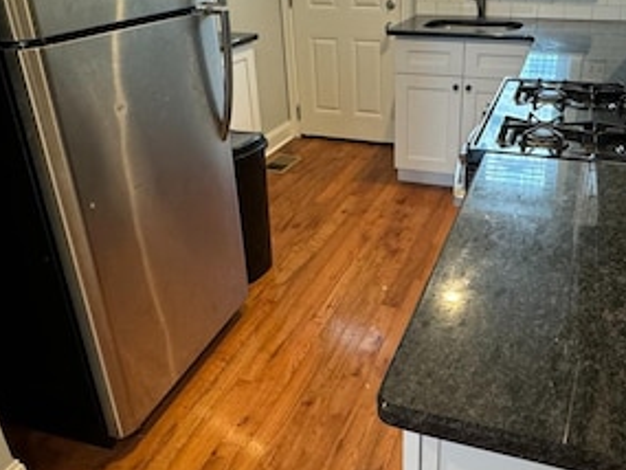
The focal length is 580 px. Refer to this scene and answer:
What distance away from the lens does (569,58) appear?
2.23 meters

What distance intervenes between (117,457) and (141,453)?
7cm

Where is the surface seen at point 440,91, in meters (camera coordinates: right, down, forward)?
(0.71, -0.80, 3.07)

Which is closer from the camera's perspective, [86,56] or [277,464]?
[86,56]

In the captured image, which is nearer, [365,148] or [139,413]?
[139,413]

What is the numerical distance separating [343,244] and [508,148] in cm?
158

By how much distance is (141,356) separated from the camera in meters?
1.77

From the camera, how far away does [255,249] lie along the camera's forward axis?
8.27 ft

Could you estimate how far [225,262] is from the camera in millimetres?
2114

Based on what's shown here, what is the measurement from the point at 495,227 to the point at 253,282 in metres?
1.71

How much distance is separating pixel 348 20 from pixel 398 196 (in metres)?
1.30

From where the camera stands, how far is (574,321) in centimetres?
75

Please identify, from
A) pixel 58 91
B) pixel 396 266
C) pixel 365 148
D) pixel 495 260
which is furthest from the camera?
pixel 365 148

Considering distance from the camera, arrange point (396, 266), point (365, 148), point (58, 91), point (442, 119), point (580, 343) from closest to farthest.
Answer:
point (580, 343) → point (58, 91) → point (396, 266) → point (442, 119) → point (365, 148)

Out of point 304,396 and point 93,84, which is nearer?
point 93,84

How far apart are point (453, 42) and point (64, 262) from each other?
7.25 feet

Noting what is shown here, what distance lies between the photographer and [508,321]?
755 mm

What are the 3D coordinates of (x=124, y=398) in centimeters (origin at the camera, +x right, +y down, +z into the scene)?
(-51, 45, 174)

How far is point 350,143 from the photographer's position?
4079mm

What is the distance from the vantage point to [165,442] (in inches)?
72.8

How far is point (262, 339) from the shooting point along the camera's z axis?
2228 mm

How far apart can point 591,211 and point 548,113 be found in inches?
24.3

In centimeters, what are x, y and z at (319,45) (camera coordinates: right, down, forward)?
(7, -131, 390)
